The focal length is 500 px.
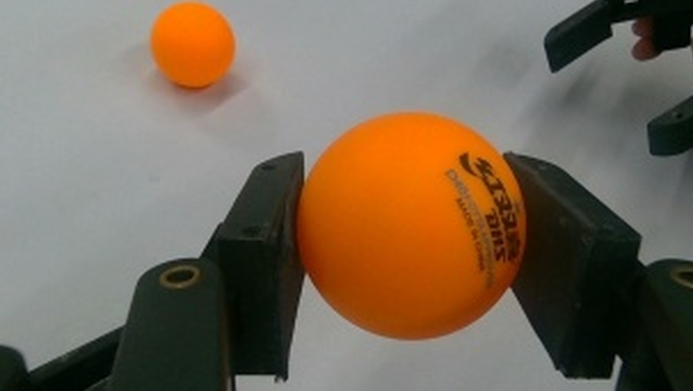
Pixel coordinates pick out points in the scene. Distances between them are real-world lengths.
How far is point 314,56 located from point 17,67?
15.0 centimetres

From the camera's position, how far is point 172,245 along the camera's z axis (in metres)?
0.20

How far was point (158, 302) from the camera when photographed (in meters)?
0.07

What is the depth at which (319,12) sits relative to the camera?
31.2 centimetres

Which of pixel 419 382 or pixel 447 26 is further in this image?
pixel 447 26

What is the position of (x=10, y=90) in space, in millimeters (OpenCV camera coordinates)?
(-156, -49, 231)

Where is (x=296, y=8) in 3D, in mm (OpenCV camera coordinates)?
(-31, -118, 310)

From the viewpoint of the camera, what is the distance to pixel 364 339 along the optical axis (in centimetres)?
19.7

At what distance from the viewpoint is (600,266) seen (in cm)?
7.4

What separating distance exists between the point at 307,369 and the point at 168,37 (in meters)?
0.16

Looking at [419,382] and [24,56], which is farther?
[24,56]

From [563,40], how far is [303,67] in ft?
0.47

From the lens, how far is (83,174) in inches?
8.39

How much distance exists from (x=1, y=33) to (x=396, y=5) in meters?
0.23

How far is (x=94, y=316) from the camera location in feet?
0.59

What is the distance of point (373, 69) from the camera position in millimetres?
291

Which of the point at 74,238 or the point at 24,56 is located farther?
the point at 24,56
